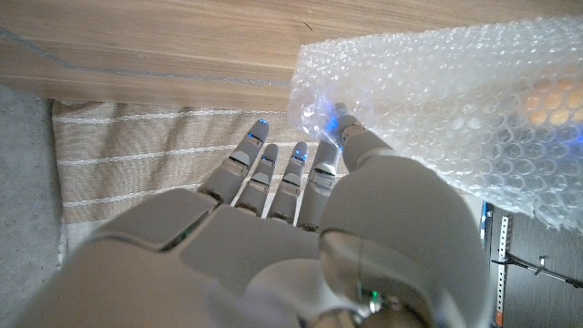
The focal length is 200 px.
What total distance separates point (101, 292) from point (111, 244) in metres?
0.012

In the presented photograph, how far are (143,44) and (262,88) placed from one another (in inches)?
8.98

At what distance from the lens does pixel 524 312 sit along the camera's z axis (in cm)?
160.0

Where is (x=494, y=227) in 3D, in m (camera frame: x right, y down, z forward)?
(1.735, 0.453, 1.765)

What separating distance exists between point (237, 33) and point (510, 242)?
2.462 metres

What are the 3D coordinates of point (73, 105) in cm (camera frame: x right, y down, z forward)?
(-61.0, -16.7, 55.7)

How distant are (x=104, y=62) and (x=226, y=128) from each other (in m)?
0.353

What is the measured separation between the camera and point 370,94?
0.136 metres

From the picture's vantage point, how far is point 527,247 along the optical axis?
1.592 metres

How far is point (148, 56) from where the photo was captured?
12.47 inches

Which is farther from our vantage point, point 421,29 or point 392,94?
point 421,29

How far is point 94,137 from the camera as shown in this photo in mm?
577

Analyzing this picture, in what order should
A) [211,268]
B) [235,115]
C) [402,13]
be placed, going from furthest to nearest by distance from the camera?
[235,115] > [402,13] > [211,268]

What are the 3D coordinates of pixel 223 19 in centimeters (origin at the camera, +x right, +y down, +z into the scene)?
(-8.2, -16.1, 23.3)

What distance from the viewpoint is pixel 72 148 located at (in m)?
0.566

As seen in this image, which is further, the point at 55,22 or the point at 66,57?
the point at 66,57

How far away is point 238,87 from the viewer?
45.6 centimetres

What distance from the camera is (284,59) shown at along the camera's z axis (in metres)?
0.328

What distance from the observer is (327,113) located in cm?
13.5

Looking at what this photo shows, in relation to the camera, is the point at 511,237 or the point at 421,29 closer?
the point at 421,29

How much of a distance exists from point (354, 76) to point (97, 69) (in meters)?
0.464

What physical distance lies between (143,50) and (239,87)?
186mm

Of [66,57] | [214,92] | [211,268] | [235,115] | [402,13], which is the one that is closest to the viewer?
[211,268]
